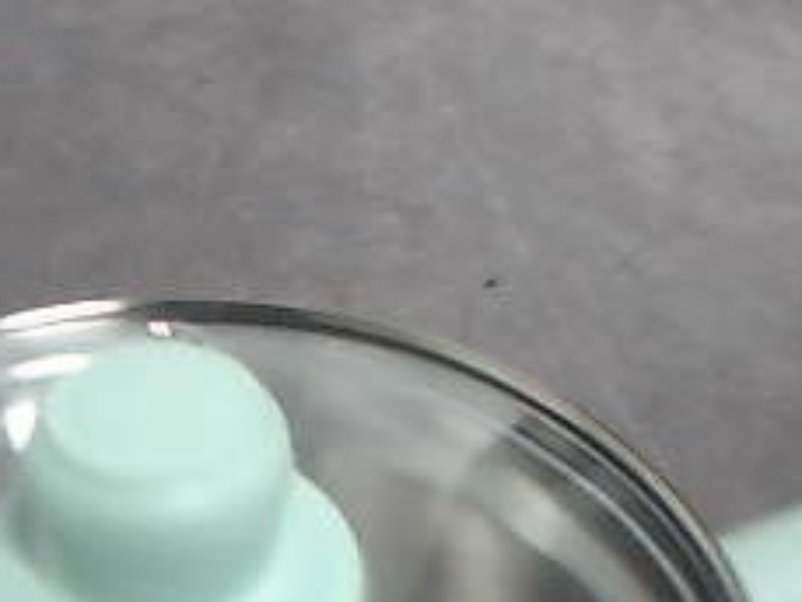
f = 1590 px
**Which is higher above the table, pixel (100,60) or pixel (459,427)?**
Pixel (459,427).

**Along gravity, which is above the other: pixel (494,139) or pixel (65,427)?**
Pixel (65,427).

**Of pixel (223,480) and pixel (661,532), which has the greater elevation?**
Pixel (223,480).

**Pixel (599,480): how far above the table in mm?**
141 millimetres.

